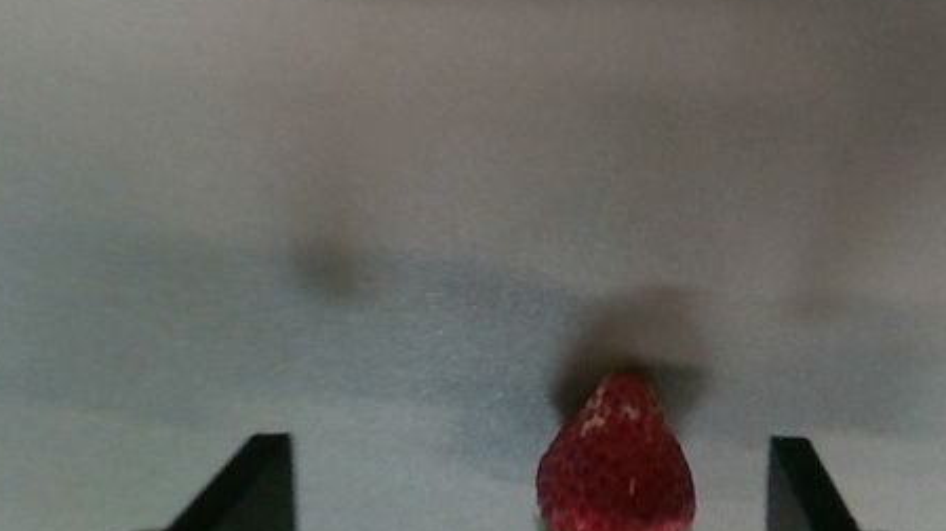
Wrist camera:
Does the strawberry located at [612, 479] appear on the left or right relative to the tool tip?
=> Going by the photo, right.
